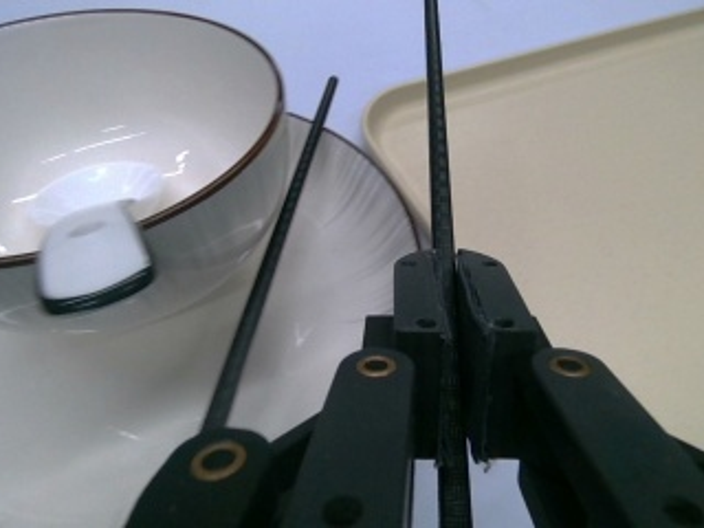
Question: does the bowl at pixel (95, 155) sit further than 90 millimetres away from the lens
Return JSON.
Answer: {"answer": true}

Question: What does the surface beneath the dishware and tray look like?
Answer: A plain, pale bluish-white surface

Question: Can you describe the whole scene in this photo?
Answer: A black gripper holds a thin dark stick upright between its jaws, with a similar stick leaning to its left. On the left, a white bowl with a brown rim sits on a large white plate, and a white utensil with a dark-banded handle end rests in the bowl. A beige tray lies on the right.

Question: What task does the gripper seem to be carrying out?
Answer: Picking up or placing chopsticks

